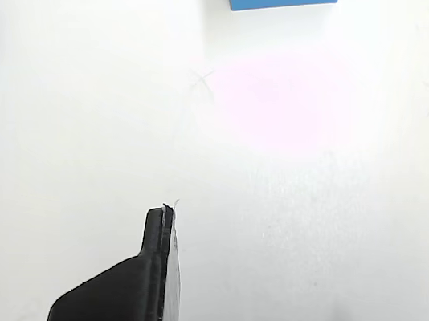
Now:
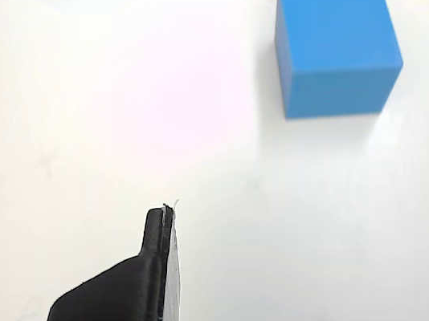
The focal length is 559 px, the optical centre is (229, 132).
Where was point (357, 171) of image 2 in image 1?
[317, 61]
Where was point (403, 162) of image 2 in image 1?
[368, 50]
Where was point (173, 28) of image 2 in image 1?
out of view
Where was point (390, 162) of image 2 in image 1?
[354, 51]
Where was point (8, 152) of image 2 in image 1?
out of view
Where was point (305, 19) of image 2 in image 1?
out of view
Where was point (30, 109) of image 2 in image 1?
out of view
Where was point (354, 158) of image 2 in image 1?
[313, 47]
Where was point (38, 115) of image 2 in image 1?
out of view
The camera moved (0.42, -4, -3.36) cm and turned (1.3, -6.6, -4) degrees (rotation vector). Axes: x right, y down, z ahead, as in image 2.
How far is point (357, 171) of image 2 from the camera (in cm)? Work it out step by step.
Match in image 1: (317, 61)
Lens distortion: small
Corrected for the turn = (317, 61) rotated by (-1.3, 6.6, 4) degrees = (389, 81)
Shift in y = 81 - 171 = -90 px
Pixels from centre = 81 - 132 = -51 px
Depth = (focal length * move down - pixels from centre * move ahead) / shift = (559 * (-4) - (-51) * (-3.36)) / (-90) = (-2236 - 171.36) / (-90) = -2407.36 / (-90) = 26.7 cm
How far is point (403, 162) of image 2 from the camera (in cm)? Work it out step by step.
Match in image 1: (368, 50)
Lens distortion: too large to triangulate
Estimated depth ≈ 25.9 cm
